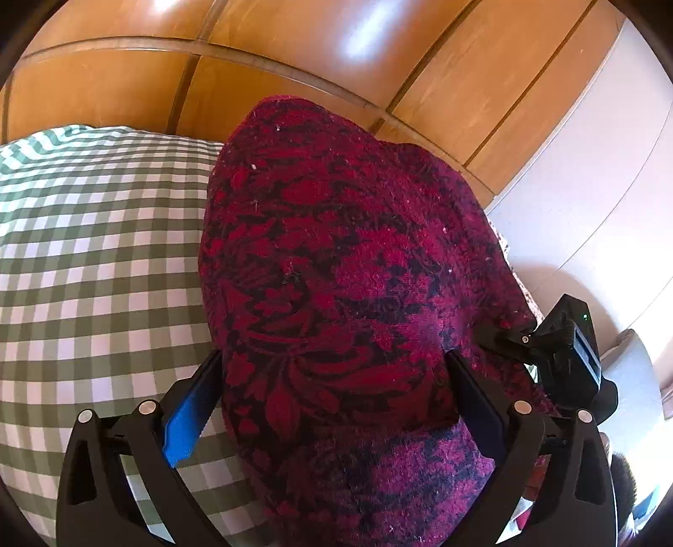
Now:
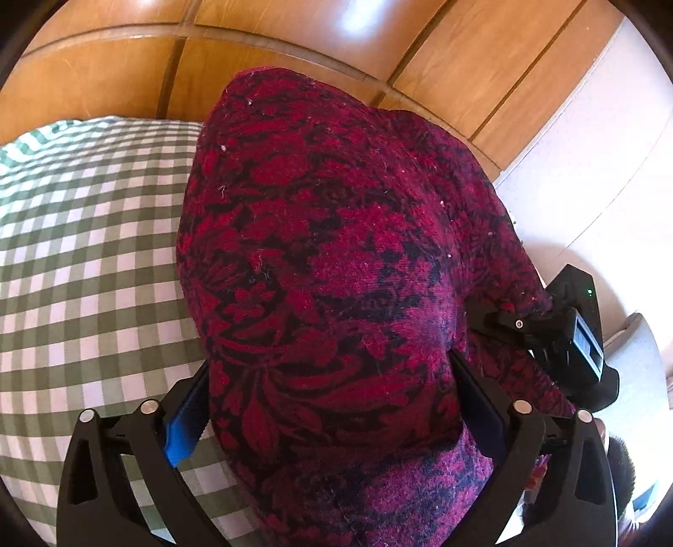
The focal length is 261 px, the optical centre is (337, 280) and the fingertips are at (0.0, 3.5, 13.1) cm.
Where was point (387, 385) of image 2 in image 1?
[394, 373]
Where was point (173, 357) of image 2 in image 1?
[183, 358]
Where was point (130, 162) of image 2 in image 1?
[144, 174]
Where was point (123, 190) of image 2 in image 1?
[137, 200]
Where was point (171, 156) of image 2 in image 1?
[183, 171]
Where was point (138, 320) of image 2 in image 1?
[150, 323]
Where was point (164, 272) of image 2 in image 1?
[177, 279]
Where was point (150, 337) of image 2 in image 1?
[162, 338]
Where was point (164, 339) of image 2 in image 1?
[175, 341]
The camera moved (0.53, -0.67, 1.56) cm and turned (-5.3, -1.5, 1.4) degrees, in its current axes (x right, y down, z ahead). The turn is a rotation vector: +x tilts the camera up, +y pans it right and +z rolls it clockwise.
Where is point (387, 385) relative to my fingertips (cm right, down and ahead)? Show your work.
Same point in image 1: (394, 373)
Lens distortion: small
With the camera's turn undone = (394, 373) rotated by (5.3, 1.5, -1.4) degrees = (401, 346)
Disparity in y = 346 - 385 = -39 px
Pixels from centre = 346 - 280 = 66 px
Depth = (focal length · move down - pixels from centre · move ahead) / disparity = (261 · (-0.67) - 66 · 1.56) / (-39) = (-174.87 - 102.96) / (-39) = -277.83 / (-39) = 7.1 cm
Right of the camera ≈ 1.5 cm
Down from the camera ≈ 3.1 cm
From the fingertips = (right, down, depth) - fingertips = (1.5, 3.1, 7.1) - (0.0, 3.5, 13.1) = (1.5, -0.4, -6.0) cm
Would closing now pinch that exact spot? no
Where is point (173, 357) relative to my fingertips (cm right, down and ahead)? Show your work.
Same point in image 1: (183, 358)
Lens distortion: too large to triangulate
Depth by eye ≈ 11.7 cm
Right of the camera ≈ -8.9 cm
Down from the camera ≈ 4.2 cm
From the fingertips = (right, down, depth) - fingertips = (-8.9, 4.2, 11.7) - (0.0, 3.5, 13.1) = (-8.9, 0.7, -1.4) cm
Would closing now pinch that exact spot? no
